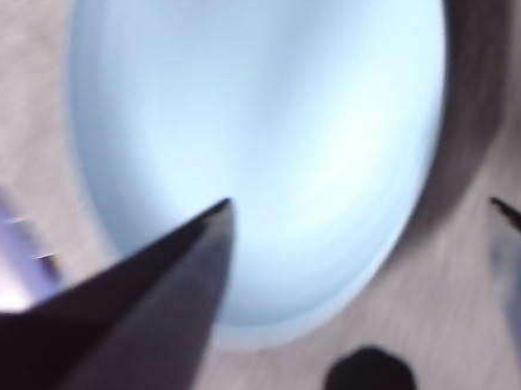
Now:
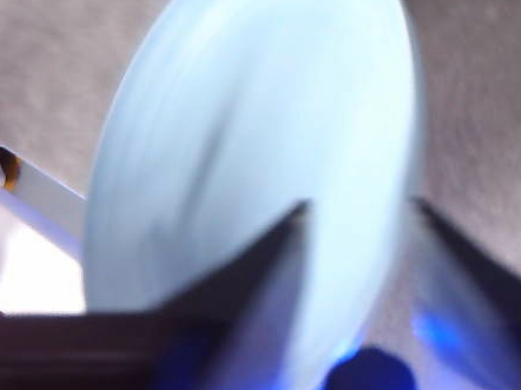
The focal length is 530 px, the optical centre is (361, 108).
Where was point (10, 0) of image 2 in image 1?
out of view
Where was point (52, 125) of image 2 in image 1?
[39, 156]
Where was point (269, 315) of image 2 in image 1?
on the gripper
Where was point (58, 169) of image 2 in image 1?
[44, 214]
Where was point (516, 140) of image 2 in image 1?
out of view
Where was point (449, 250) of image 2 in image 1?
on the gripper
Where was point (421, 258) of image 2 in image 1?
on the gripper
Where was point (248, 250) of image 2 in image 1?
on the gripper
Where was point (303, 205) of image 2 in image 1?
on the gripper
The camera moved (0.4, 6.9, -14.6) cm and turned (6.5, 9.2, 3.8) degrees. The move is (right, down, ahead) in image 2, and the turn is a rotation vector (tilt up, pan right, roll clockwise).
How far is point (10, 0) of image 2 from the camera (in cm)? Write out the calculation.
Match in image 1: out of view, so can't triangulate
Estimated depth ≈ 47.8 cm
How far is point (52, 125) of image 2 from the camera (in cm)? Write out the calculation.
Match in image 1: (39, 156)
Lens distortion: small
Without the rotation = (39, 156) rotated by (-6.5, -9.2, -3.8) degrees = (-93, 255)
Parallax in x = -93 - 52 = -145 px
Pixels from centre = -93 - 361 = -454 px
Depth = (focal length × move right - pixels from centre × move ahead) / parallax = (530 × 0.4 - (-454) × (-14.6)) / (-145) = (212 - 6628.4) / (-145) = -6416.4 / (-145) = 44.3 cm
